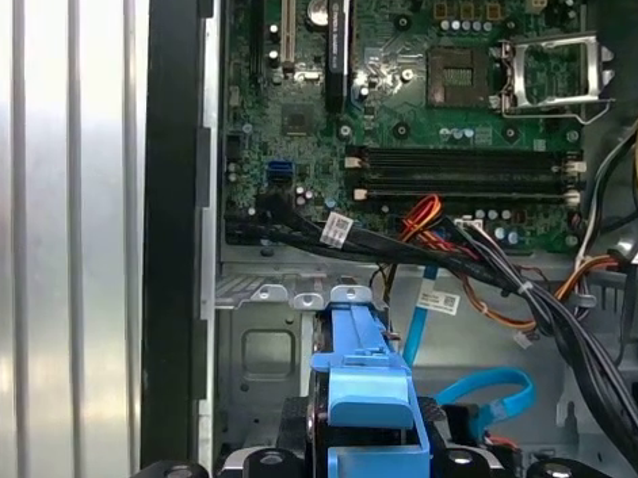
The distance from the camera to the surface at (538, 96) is 361 millimetres.
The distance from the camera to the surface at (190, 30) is 204 millimetres.
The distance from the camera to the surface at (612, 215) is 374 millimetres.
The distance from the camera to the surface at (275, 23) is 353 millimetres.
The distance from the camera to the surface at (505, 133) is 363 millimetres.
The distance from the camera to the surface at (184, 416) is 209 millimetres.
